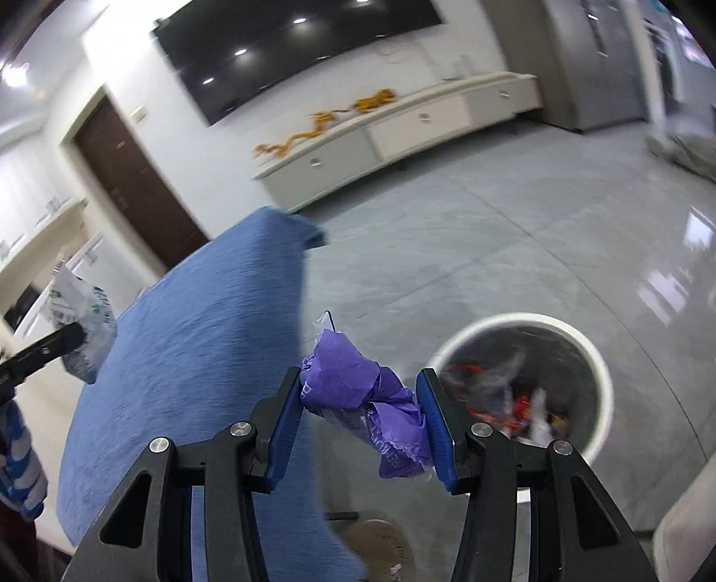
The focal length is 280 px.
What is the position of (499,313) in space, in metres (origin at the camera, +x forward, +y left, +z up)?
(0.661, -0.361, -0.055)

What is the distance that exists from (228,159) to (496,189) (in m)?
1.517

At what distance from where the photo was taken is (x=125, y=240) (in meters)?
2.024

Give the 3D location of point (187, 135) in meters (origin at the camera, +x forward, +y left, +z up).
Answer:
(1.347, 1.061, 0.984)

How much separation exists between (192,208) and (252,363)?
1.875 metres

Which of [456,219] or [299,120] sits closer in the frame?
[456,219]

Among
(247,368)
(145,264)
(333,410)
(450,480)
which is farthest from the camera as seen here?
(145,264)

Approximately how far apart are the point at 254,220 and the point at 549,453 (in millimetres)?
495

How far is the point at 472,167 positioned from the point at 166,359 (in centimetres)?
146.8

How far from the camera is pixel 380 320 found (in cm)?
83.1

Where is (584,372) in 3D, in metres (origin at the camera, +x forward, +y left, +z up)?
(0.267, -0.290, -0.100)

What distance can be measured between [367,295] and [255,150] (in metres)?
1.105

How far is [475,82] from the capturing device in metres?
1.192

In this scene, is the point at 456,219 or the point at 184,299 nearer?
the point at 184,299

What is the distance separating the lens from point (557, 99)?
1.098 m

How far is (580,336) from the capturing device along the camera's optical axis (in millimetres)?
276

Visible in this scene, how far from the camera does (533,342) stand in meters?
0.341

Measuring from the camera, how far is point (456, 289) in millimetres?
784

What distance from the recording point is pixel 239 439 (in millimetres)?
69

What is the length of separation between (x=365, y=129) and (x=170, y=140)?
1.239m

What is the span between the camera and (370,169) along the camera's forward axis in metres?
1.453

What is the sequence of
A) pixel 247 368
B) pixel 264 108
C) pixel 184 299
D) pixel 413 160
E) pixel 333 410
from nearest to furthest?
pixel 333 410
pixel 247 368
pixel 184 299
pixel 264 108
pixel 413 160

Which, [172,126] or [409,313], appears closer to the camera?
[409,313]
